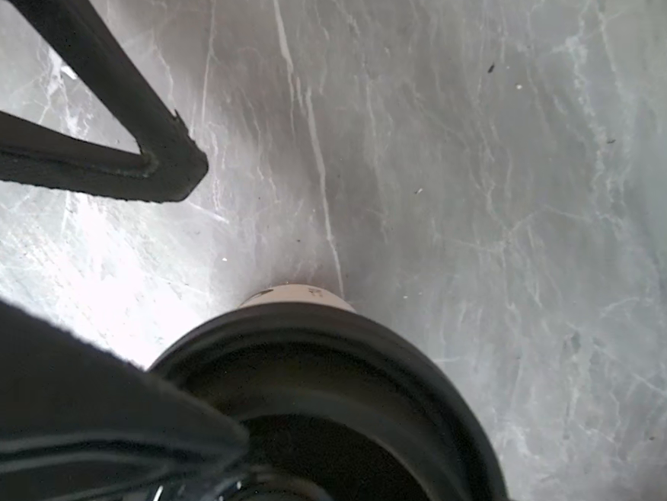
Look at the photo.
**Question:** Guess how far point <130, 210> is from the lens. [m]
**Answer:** 0.209 m

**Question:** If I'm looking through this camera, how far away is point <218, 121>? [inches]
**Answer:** 8.2 in

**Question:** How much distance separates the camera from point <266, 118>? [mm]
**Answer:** 210 mm

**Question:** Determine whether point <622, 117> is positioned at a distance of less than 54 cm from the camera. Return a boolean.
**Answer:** True

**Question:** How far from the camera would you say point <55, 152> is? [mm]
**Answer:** 115 mm

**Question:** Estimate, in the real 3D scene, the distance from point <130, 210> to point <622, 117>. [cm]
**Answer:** 19.8 cm

